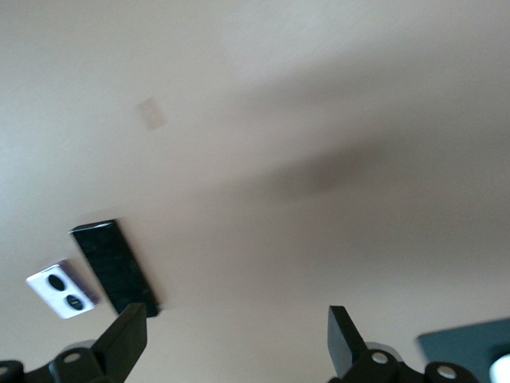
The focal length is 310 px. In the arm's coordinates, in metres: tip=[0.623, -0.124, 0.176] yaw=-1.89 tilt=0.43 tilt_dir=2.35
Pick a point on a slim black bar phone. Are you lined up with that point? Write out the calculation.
Slim black bar phone: at (115, 266)
Where the gripper would land: (282, 174)
Gap right in the image ≈ -0.226 m
Gap up in the image ≈ -0.145 m
Image right, in the arm's axes = (cos(yaw), sin(yaw)) = (cos(-1.89), sin(-1.89)) = (-0.314, -0.949)
Image up, in the arm's axes = (-sin(yaw), cos(yaw)) = (0.949, -0.314)
Move = gap right * image right + gap up * image up = -0.226 * (-0.314, -0.949) + (-0.145) * (0.949, -0.314) = (-0.067, 0.260) m
Goal = tip + move = (0.623, -0.124) + (-0.067, 0.260) = (0.556, 0.136) m
Distance to move = sqrt((-0.067)^2 + 0.260^2) = 0.268 m
Lined up (within 0.02 m)? 0.268 >= 0.02, so no
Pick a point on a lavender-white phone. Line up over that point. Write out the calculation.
Lavender-white phone: at (64, 290)
Where the gripper would land: (282, 174)
Gap right in the image ≈ -0.321 m
Gap up in the image ≈ -0.199 m
Image right, in the arm's axes = (cos(yaw), sin(yaw)) = (cos(-1.89), sin(-1.89)) = (-0.314, -0.949)
Image up, in the arm's axes = (-sin(yaw), cos(yaw)) = (0.949, -0.314)
Move = gap right * image right + gap up * image up = -0.321 * (-0.314, -0.949) + (-0.199) * (0.949, -0.314) = (-0.088, 0.367) m
Goal = tip + move = (0.623, -0.124) + (-0.088, 0.367) = (0.535, 0.243) m
Distance to move = sqrt((-0.088)^2 + 0.367^2) = 0.377 m
Lined up before moving (within 0.02 m)? 0.377 >= 0.02, so no
